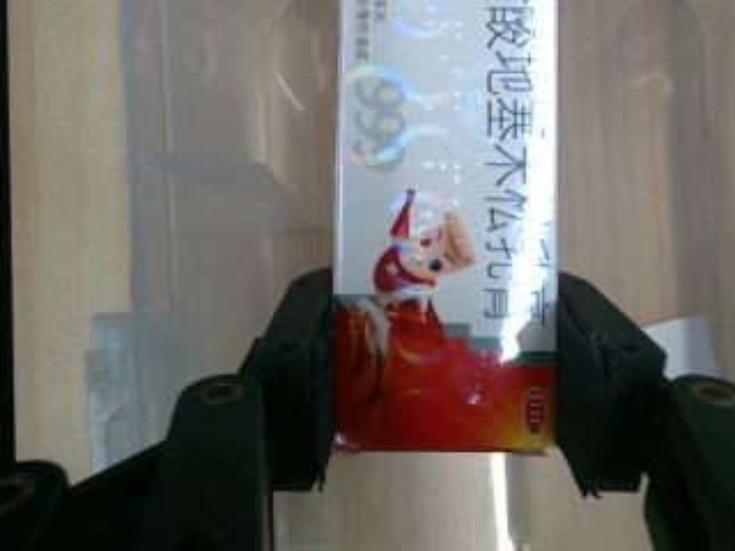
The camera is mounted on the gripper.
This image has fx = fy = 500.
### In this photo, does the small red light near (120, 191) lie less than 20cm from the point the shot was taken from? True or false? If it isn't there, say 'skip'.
skip

### Find the depth of pixel (292, 412).
7.6cm.

### Find a red-and-white box and give the pixel. If it isn't there, say 'skip'.
(442, 230)

